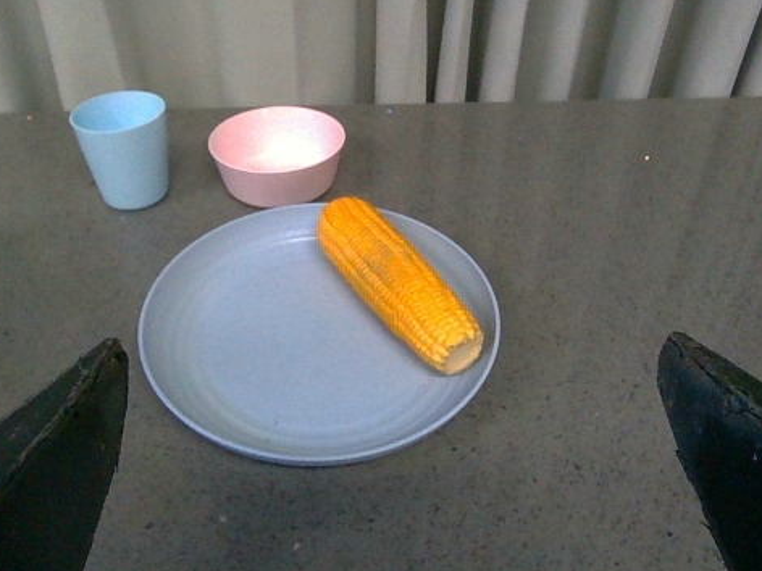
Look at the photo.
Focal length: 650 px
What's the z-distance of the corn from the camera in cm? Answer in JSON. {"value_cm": 42.0}
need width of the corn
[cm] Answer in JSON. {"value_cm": 4.7}
